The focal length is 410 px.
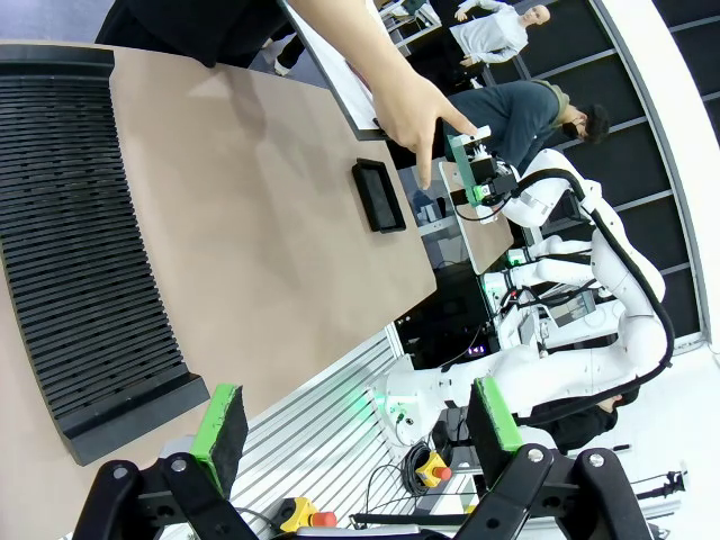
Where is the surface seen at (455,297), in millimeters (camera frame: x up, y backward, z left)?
(-111, -2078, -496)

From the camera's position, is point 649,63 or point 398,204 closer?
point 398,204

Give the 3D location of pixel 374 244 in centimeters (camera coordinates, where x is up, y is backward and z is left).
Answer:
(7.2, -93.9, -3.4)

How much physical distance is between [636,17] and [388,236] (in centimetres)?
434.0

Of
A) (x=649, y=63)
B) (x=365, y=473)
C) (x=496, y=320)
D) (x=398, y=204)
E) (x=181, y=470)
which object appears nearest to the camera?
(x=181, y=470)

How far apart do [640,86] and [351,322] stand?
444.8 centimetres

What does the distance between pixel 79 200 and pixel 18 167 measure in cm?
8.8

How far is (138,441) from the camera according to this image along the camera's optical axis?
0.39 m

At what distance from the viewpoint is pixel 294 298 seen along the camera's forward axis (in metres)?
0.68

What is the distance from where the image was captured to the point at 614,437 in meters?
3.21

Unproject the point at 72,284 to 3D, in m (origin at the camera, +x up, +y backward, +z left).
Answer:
(-0.008, -0.357, 0.303)

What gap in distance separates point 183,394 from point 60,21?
1.68 meters

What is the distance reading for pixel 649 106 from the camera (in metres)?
3.30

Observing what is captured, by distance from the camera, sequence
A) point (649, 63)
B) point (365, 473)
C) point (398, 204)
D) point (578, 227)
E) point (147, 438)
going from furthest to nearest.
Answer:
1. point (578, 227)
2. point (649, 63)
3. point (398, 204)
4. point (365, 473)
5. point (147, 438)

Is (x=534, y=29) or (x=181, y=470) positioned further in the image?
(x=534, y=29)

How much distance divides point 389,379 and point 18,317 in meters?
0.88

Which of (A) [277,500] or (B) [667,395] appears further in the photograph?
(B) [667,395]

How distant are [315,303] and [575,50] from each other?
4526 millimetres

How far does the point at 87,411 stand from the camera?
32.9 cm

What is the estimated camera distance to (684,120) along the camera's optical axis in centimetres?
303.6

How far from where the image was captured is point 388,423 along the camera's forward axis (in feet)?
3.29

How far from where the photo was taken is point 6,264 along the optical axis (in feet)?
0.98

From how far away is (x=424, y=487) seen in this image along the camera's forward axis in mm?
1082
